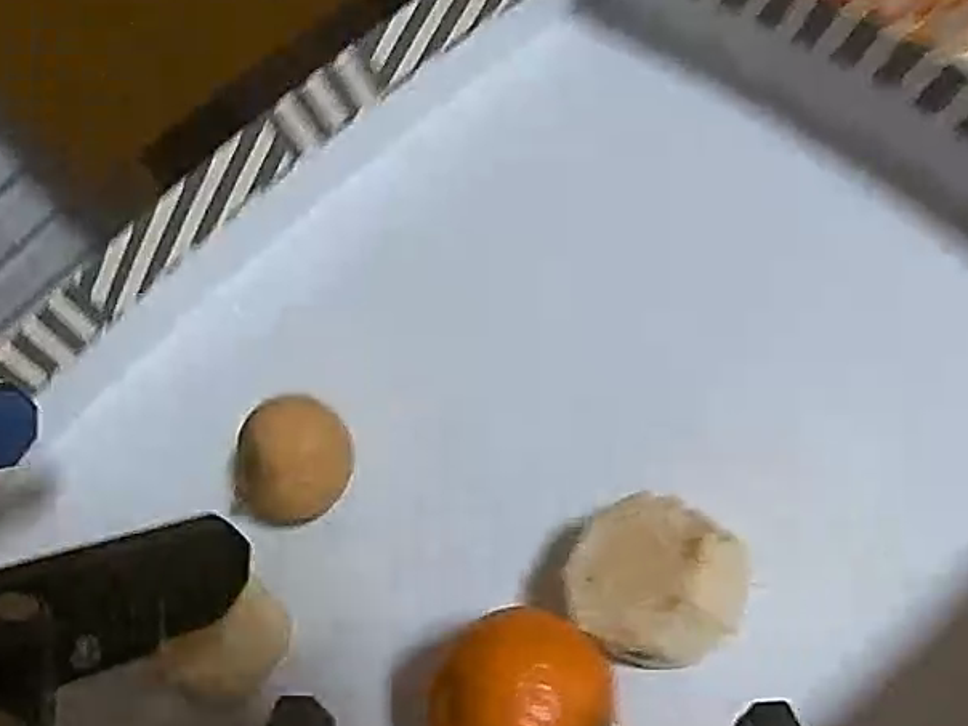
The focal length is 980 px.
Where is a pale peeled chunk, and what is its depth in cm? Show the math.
Position in the image: (651, 579)
Edge pixels: (575, 536), (735, 632)
Size in the image = √((735 − 575)² + (632 − 536)²) = 187 px
Actual size ≈ 3.4 cm
Distance from the camera = focal length × actual size / size in the image = 980 × 3.4 / 187 = 17.8 cm
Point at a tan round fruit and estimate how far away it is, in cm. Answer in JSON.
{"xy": [295, 457], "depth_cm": 20.8}
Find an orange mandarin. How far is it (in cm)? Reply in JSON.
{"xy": [521, 709], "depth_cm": 15.6}
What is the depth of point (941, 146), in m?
0.198
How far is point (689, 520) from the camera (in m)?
0.174
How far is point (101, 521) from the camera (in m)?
0.249
